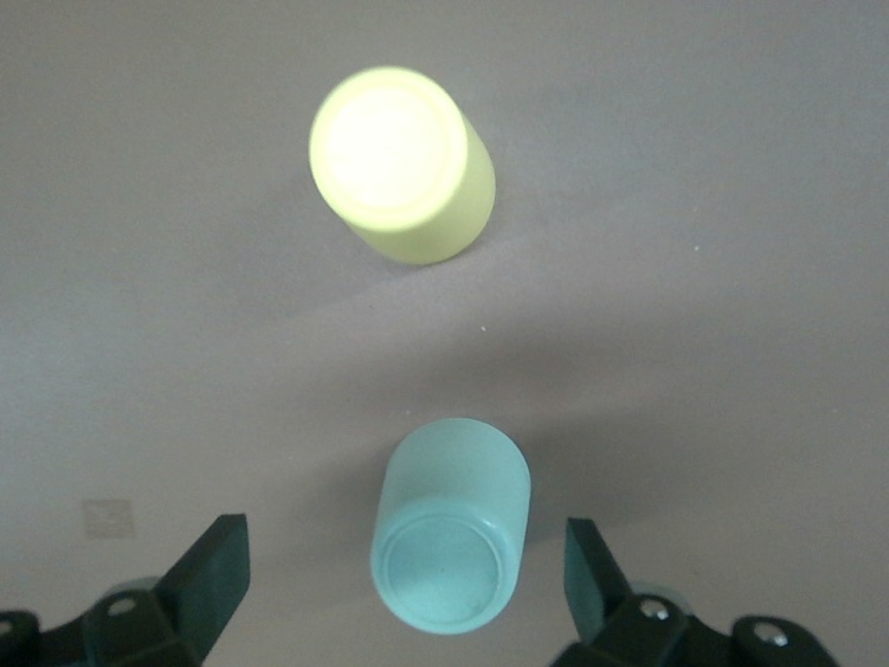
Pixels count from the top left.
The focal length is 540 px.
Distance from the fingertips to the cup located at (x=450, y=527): 3.7 cm.
